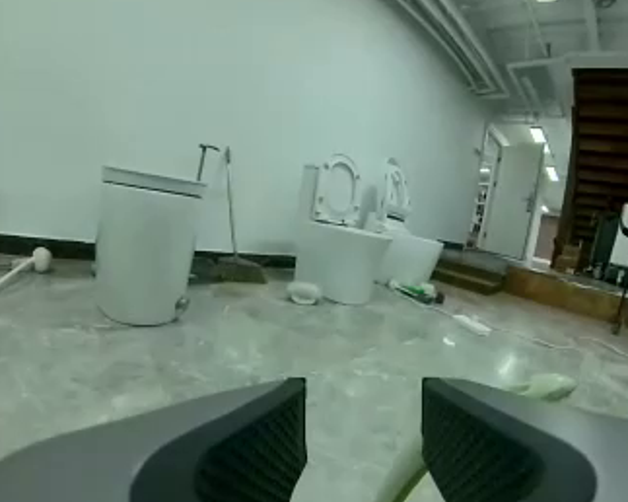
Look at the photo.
> Estimate the distance from the camera to the point at (x=617, y=189).
[1] 11.84 meters
[2] 1.40 meters
[3] 5.80 meters
[4] 2.85 meters
4
> State how much farther from the camera the point at (x=574, y=63) is than the point at (x=214, y=49).
[1] 0.56 meters
[2] 0.82 meters
1
> Of the two, the point at (x=512, y=189) and the point at (x=442, y=226), which one is farther back?
[1] the point at (x=442, y=226)
[2] the point at (x=512, y=189)
2
